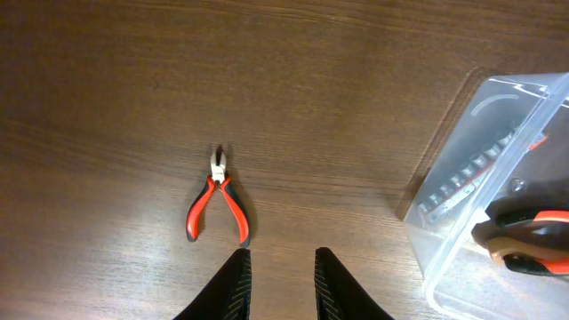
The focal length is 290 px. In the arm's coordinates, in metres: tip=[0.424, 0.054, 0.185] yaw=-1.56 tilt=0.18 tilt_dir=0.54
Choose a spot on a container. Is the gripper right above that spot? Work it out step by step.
Container: at (499, 172)
Where the gripper would land: (302, 135)
Offset right in the image: about 0.125 m
Offset up in the image: about 0.004 m
Image right, in the arm's axes = (cos(yaw), sin(yaw)) = (cos(-1.56), sin(-1.56)) = (0.011, -1.000)
Image up, in the arm's axes = (-sin(yaw), cos(yaw)) = (1.000, 0.011)
Move = offset right * image right + offset up * image up = 0.125 * (0.011, -1.000) + 0.004 * (1.000, 0.011) = (0.005, -0.125) m
Goal = tip + move = (0.424, 0.054) + (0.005, -0.125) = (0.429, -0.071) m
Distance to move = sqrt(0.005^2 + (-0.125)^2) = 0.125 m
Lined up (within 0.02 m)? 0.125 >= 0.02, so no
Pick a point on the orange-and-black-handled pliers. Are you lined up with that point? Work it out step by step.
Orange-and-black-handled pliers: at (220, 177)
Where the gripper would land: (302, 135)
Offset right in the image: about -0.081 m
Offset up in the image: about -0.043 m
Image right, in the arm's axes = (cos(yaw), sin(yaw)) = (cos(-1.56), sin(-1.56)) = (0.011, -1.000)
Image up, in the arm's axes = (-sin(yaw), cos(yaw)) = (1.000, 0.011)
Move = offset right * image right + offset up * image up = -0.081 * (0.011, -1.000) + (-0.043) * (1.000, 0.011) = (-0.044, 0.081) m
Goal = tip + move = (0.424, 0.054) + (-0.044, 0.081) = (0.380, 0.135) m
Distance to move = sqrt((-0.044)^2 + 0.081^2) = 0.092 m
Lined up (within 0.02 m)? 0.092 >= 0.02, so no
